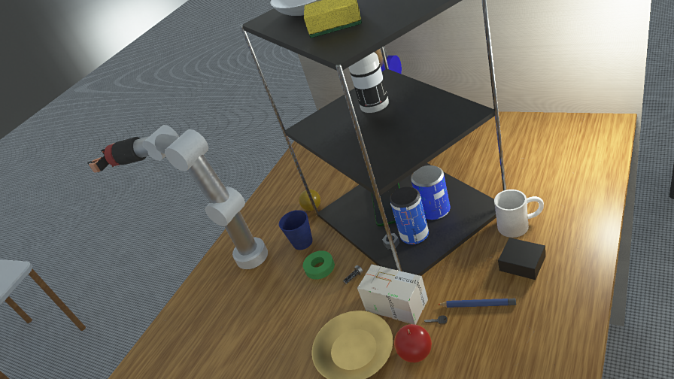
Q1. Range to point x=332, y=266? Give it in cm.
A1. 125.2cm from the camera.

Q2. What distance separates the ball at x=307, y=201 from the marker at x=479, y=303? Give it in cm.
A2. approx 52.5cm

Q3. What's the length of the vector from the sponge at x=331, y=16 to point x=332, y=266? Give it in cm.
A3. Best guess: 57.4cm.

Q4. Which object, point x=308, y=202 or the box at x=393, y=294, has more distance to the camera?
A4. point x=308, y=202

